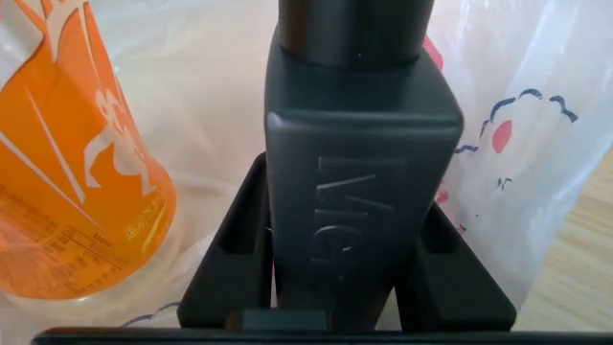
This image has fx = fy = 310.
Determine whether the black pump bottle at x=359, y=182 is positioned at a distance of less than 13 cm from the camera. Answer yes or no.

Yes

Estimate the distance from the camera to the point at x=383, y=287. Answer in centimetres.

8.8 cm

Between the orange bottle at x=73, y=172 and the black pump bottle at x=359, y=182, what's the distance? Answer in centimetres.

8.0 cm

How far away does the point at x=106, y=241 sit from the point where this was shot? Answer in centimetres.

10.5 cm

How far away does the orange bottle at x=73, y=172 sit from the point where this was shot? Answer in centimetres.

8.7 cm

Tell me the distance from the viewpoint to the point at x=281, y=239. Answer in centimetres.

7.6 cm

